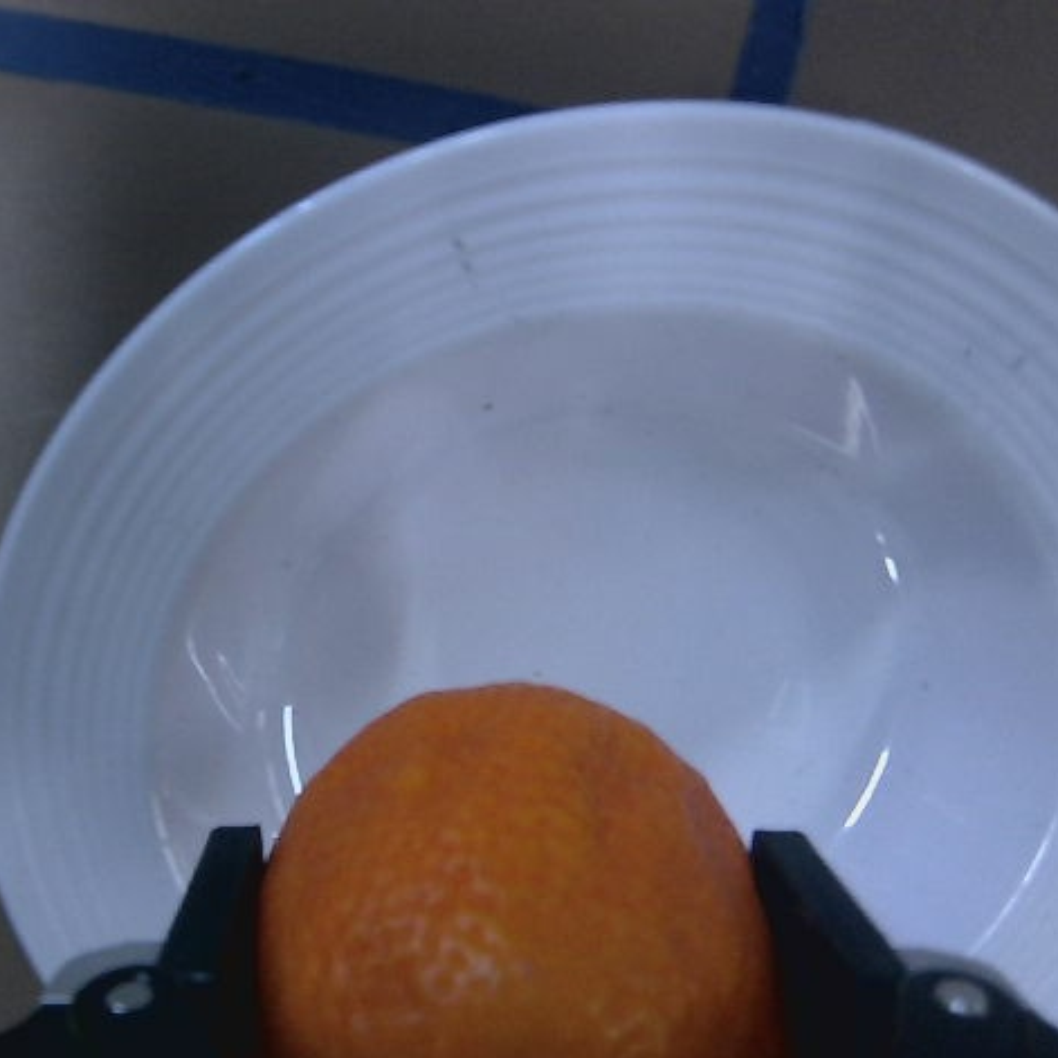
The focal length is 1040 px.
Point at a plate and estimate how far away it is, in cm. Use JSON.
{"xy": [686, 414], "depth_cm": 18.0}
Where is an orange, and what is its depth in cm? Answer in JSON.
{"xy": [511, 892], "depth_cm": 11.5}
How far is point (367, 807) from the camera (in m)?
0.130
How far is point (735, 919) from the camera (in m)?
0.125
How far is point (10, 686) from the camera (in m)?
0.179
